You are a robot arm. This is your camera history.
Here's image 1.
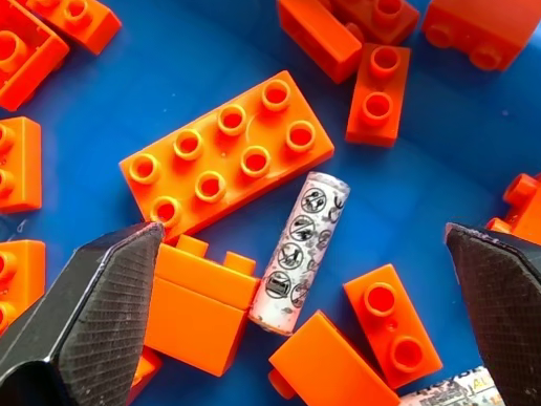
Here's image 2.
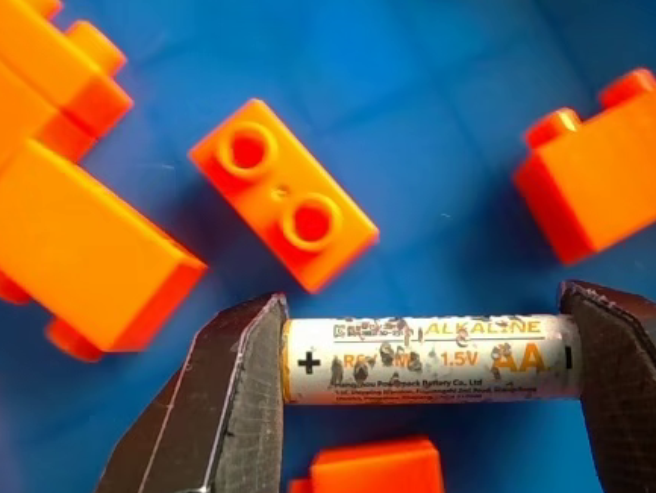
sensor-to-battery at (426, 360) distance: 9.3 centimeters
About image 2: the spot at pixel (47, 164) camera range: 9.6 centimeters
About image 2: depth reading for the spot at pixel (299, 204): 9.5 centimeters
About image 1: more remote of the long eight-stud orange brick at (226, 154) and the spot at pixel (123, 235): the long eight-stud orange brick at (226, 154)
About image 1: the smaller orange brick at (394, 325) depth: 11.7 centimeters
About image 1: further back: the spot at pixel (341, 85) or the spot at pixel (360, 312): the spot at pixel (341, 85)
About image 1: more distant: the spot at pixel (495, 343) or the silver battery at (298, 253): the silver battery at (298, 253)
